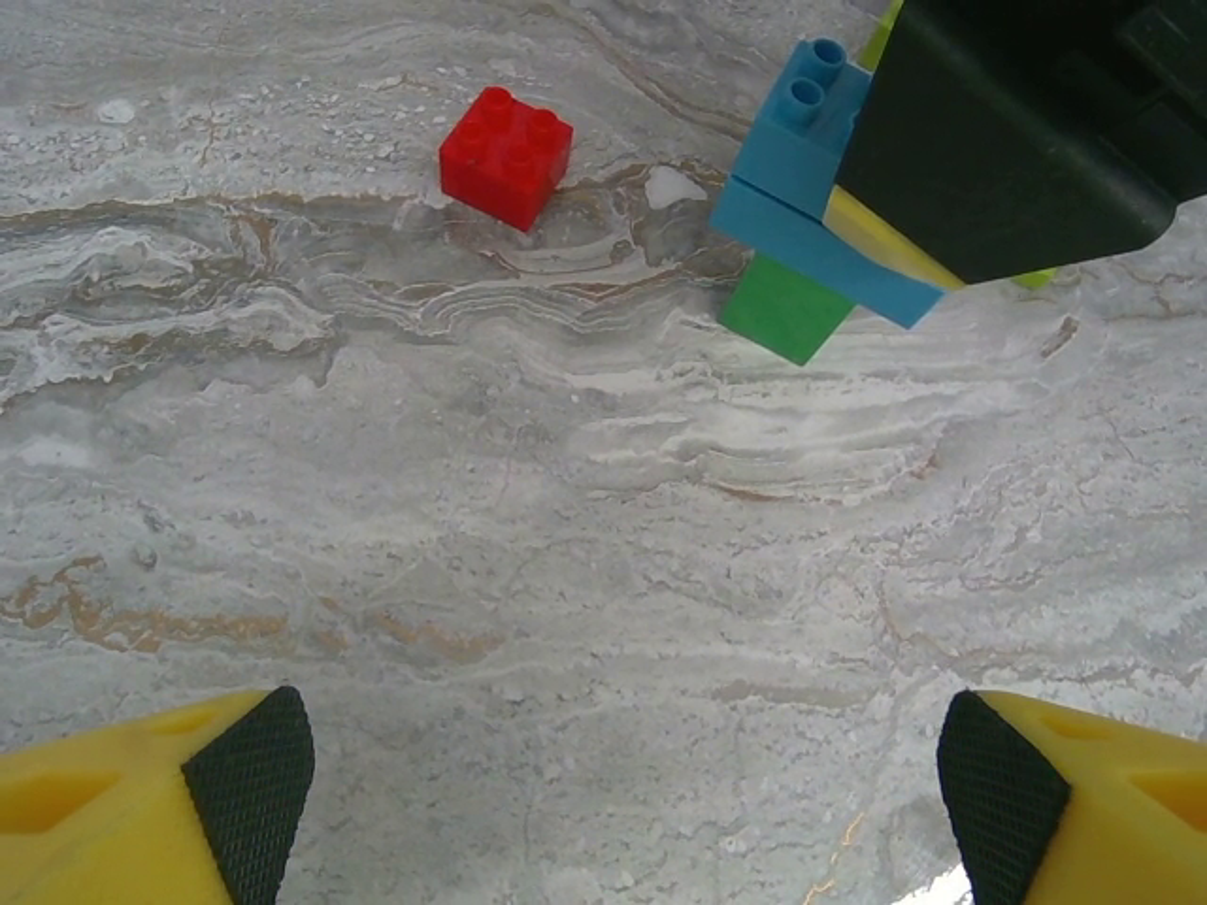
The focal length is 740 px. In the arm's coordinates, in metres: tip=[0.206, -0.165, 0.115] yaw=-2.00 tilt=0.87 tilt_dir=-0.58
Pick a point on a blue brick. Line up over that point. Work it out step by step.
Blue brick: at (789, 159)
Going straight down, the gripper lands at: (552, 752)
Gap right in the picture ≈ 0.044 m
Gap up in the picture ≈ 0.128 m
Picture right, in the arm's axes = (cos(yaw), sin(yaw)) = (cos(-2.00), sin(-2.00)) = (-0.416, -0.909)
Picture up, in the arm's axes = (-sin(yaw), cos(yaw)) = (0.909, -0.416)
Move = gap right × picture right + gap up × picture up = 0.044 × (-0.416, -0.909) + 0.128 × (0.909, -0.416) = (0.098, -0.093) m
Goal = tip + move = (0.206, -0.165) + (0.098, -0.093) = (0.304, -0.258) m
Length of the move = √(0.098² + (-0.093)²) = 0.135 m
Lined up already (within 0.02 m)? 0.135 ≥ 0.02, so no
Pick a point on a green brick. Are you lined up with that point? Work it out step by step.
Green brick: at (781, 310)
Going straight down, the gripper lands at: (552, 752)
Gap right in the picture ≈ 0.062 m
Gap up in the picture ≈ 0.123 m
Picture right, in the arm's axes = (cos(yaw), sin(yaw)) = (cos(-2.00), sin(-2.00)) = (-0.416, -0.909)
Picture up, in the arm's axes = (-sin(yaw), cos(yaw)) = (0.909, -0.416)
Move = gap right × picture right + gap up × picture up = 0.062 × (-0.416, -0.909) + 0.123 × (0.909, -0.416) = (0.086, -0.108) m
Goal = tip + move = (0.206, -0.165) + (0.086, -0.108) = (0.292, -0.273) m
Length of the move = √(0.086² + (-0.108)²) = 0.138 m
Lined up (within 0.02 m)? 0.138 ≥ 0.02, so no
